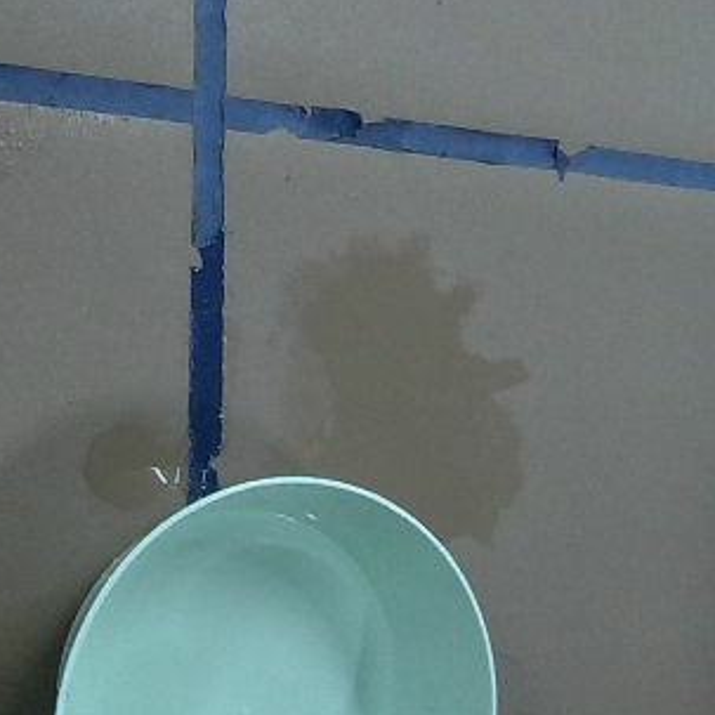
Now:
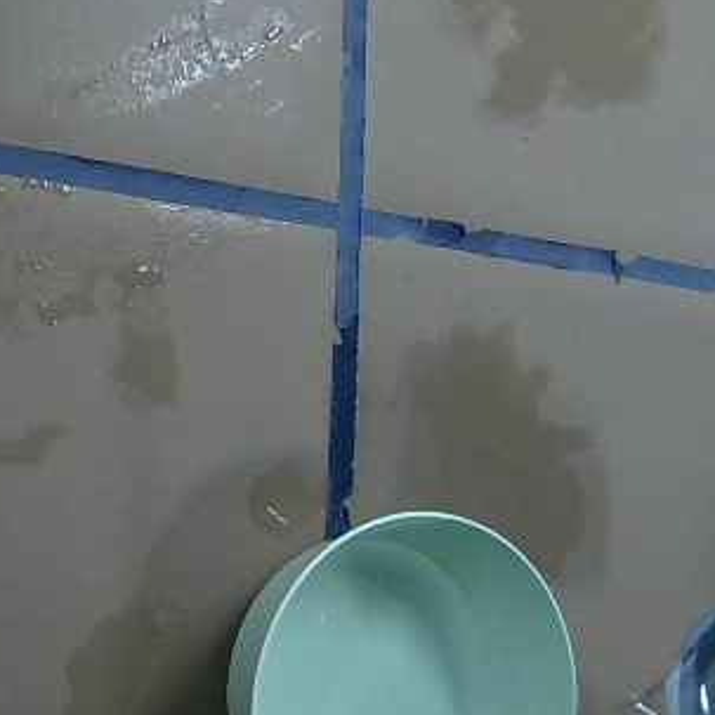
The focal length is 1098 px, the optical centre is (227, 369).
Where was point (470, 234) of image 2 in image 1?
[369, 125]
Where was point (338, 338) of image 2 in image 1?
[197, 260]
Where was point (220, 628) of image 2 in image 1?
[50, 627]
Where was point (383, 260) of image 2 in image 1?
[255, 161]
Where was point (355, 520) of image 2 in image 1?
[217, 487]
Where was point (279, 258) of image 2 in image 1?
[116, 162]
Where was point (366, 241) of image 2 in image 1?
[232, 138]
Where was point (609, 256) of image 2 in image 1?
[551, 146]
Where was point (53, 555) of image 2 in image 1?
out of view
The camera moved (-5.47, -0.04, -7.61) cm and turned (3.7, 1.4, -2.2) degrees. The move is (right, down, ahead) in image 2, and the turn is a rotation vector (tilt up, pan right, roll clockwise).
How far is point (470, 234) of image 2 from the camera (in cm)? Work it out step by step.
Match in image 1: (369, 125)
Lens distortion: small
With the camera's turn undone = (369, 125) rotated by (-3.7, -1.4, 2.2) degrees = (348, 204)
Shift in x = 348 − 470 = -122 px
Pixels from centre = 348 − 227 = 121 px
Depth = (focal length × move right − pixels from centre × move ahead) ÷ shift = (1098 × (-5.47) − 121 × (-7.61)) ÷ (-122) = (-6006.06 − (-920.81)) ÷ (-122) = -5085.25 ÷ (-122) = 41.7 cm
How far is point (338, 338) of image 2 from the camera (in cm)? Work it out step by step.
Match in image 1: (197, 260)
Lens distortion: small
With the camera's turn undone = (197, 260) rotated by (-3.7, -1.4, 2.2) degrees = (173, 330)
Shift in x = 173 − 338 = -165 px
Pixels from centre = 173 − 227 = -54 px
Depth = (focal length × move right − pixels from centre × move ahead) ÷ shift = (1098 × (-5.47) − (-54) × (-7.61)) ÷ (-165) = (-6006.06 − 410.94) ÷ (-165) = -6417 ÷ (-165) = 38.9 cm
